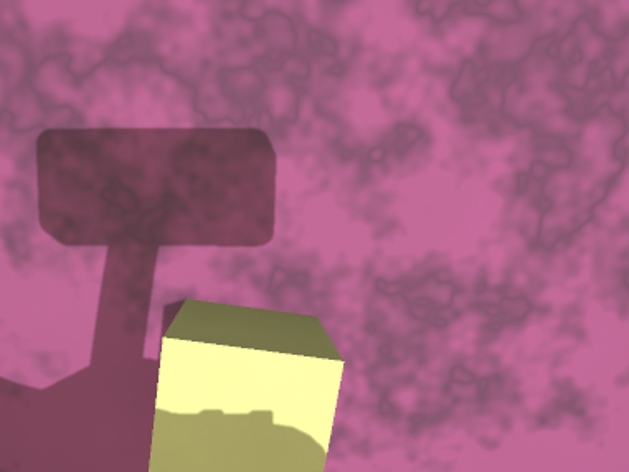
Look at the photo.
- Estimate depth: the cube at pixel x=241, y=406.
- Somewhere near 13.7 centimetres.
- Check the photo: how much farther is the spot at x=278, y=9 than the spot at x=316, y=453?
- Depth difference is 4.3 centimetres.
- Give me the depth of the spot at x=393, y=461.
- I'd estimate 20.7 centimetres.
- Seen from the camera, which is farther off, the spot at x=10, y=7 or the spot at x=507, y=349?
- The spot at x=507, y=349 sits farther back.
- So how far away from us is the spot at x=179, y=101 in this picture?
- Depth: 18.1 centimetres.
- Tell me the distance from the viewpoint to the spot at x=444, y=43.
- That's 19.6 centimetres.
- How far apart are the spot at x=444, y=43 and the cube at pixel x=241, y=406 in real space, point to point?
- approx 15.6 centimetres
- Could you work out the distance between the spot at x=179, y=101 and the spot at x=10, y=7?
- approx 7.2 centimetres
